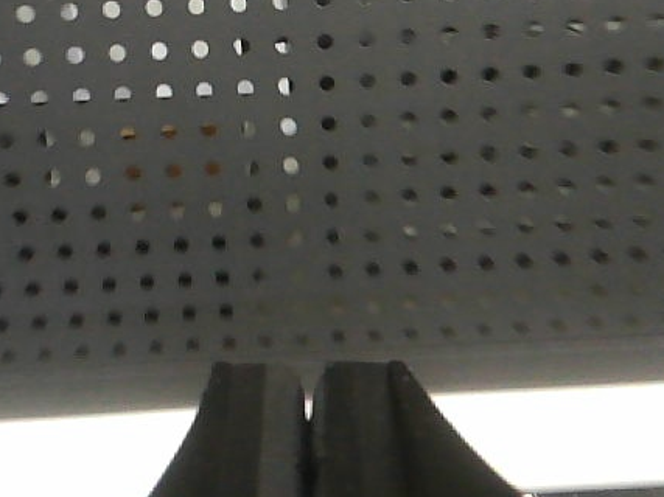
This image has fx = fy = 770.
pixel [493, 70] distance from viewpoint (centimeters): 31
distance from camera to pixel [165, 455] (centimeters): 33
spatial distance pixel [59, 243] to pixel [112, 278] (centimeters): 3
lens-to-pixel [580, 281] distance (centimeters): 34
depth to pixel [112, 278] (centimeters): 33
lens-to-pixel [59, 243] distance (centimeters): 32
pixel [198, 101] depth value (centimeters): 30
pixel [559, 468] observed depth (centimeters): 33
